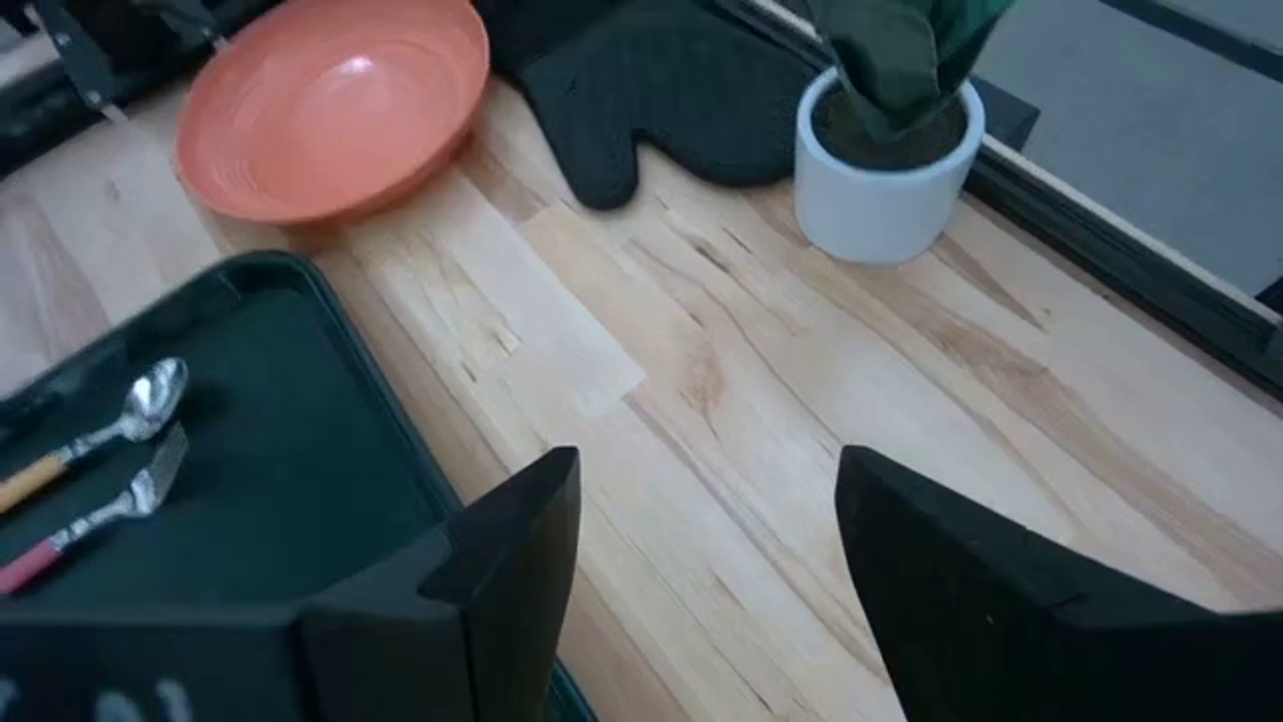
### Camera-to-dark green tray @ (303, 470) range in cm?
38.9

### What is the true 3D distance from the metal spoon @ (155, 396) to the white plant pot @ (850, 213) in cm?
43.7

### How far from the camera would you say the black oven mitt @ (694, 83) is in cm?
46.8

